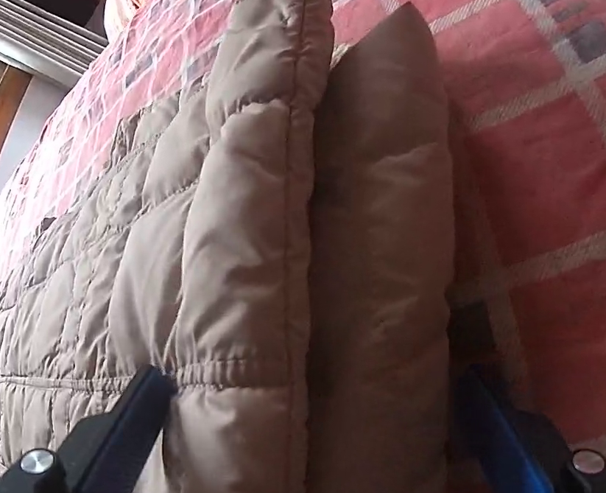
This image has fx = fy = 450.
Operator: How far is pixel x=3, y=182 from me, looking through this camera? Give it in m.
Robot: 1.491 m
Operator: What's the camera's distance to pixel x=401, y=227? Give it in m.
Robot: 0.104 m
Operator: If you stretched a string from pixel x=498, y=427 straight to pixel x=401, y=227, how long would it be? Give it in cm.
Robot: 5.1 cm
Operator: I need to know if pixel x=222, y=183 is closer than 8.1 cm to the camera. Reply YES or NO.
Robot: NO
